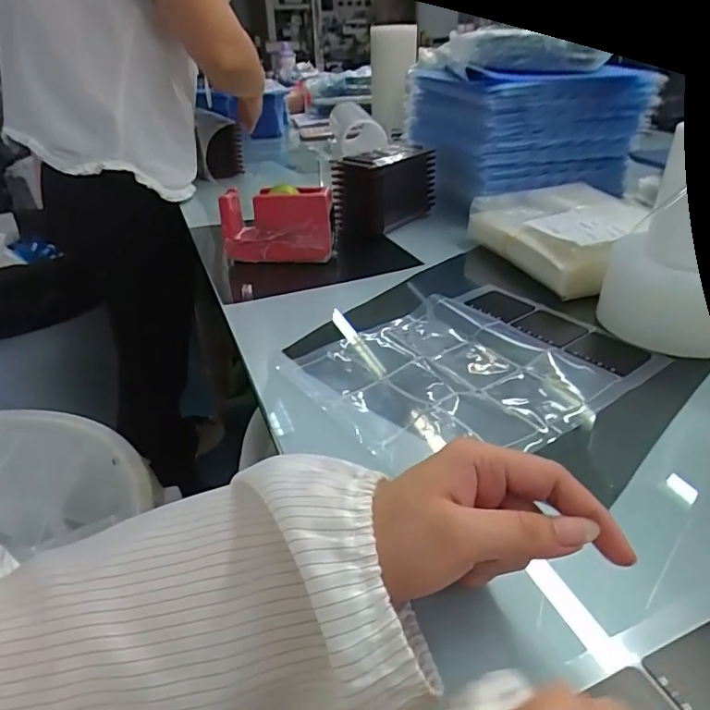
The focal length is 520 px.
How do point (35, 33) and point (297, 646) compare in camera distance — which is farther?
point (35, 33)

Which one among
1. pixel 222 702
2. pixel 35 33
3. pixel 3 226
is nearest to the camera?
pixel 222 702

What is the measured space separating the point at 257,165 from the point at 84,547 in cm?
96.3

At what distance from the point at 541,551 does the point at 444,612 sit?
72 mm

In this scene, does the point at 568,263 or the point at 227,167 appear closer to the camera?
the point at 568,263

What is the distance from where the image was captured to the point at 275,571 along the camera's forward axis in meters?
0.254

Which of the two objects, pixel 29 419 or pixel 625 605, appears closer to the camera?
pixel 625 605

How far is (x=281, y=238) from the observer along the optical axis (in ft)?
2.049

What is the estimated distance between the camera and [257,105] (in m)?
1.021

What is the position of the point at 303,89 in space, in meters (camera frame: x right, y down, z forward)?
(-0.167, -0.865, 1.701)

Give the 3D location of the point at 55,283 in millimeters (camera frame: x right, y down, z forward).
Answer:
(-632, -151, 1104)

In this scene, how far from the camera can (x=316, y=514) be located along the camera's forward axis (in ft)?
0.738

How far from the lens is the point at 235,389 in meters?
1.502

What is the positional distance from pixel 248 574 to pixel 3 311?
1110 millimetres

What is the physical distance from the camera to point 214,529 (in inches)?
10.78

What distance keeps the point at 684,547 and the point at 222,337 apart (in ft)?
4.026

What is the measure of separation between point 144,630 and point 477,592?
0.548 feet

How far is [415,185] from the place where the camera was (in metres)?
0.768

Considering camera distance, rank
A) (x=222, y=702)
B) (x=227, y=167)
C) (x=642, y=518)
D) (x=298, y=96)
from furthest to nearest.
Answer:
(x=298, y=96)
(x=227, y=167)
(x=642, y=518)
(x=222, y=702)

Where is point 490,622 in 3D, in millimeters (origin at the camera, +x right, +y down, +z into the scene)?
(67, 133, 260)

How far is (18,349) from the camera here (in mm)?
1422

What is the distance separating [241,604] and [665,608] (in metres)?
0.207

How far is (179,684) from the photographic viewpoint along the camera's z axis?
0.809 ft
